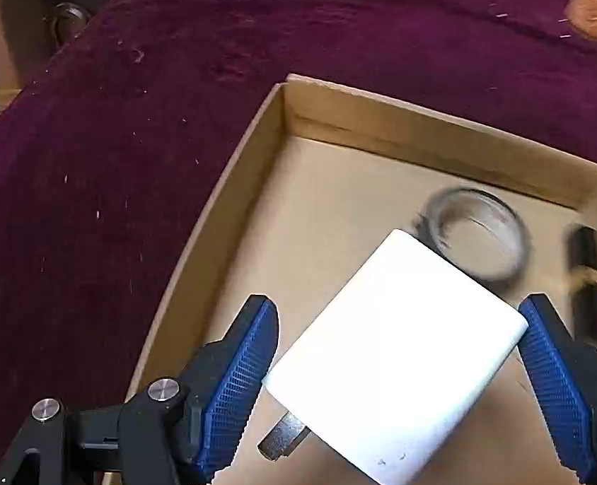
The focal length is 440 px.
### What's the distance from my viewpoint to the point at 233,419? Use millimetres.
86 mm

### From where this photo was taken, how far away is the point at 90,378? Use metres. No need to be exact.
0.16 m

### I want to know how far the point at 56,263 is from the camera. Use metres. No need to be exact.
0.19 m

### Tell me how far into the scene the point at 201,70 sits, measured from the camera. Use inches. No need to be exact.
11 in

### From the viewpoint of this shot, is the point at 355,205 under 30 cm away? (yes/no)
yes

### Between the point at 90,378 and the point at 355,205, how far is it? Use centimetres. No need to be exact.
15 cm

